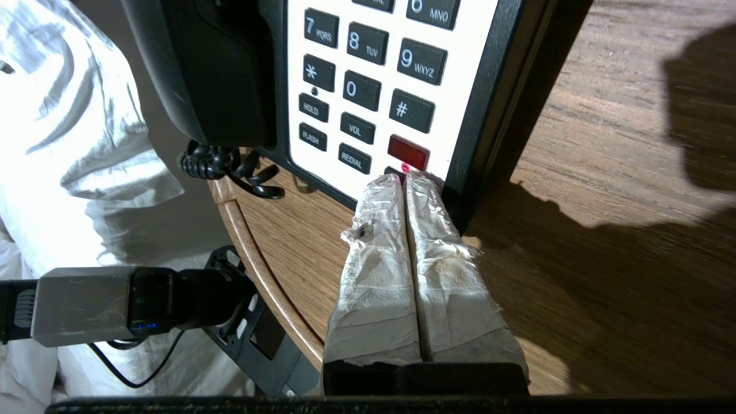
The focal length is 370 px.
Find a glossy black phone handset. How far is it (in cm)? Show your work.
Position in the image: (213, 69)
Endpoints: (149, 73), (273, 73)
Apparent span = 273 − 149 = 124 px
True span ≈ 4.6 cm
Depth = focal length × true span ÷ apparent span = 370 × 4.6 ÷ 124 = 13.7 cm
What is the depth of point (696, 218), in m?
0.101
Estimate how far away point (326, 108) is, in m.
0.142
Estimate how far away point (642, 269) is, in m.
0.114
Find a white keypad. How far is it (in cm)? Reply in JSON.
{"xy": [356, 114], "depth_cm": 13.5}
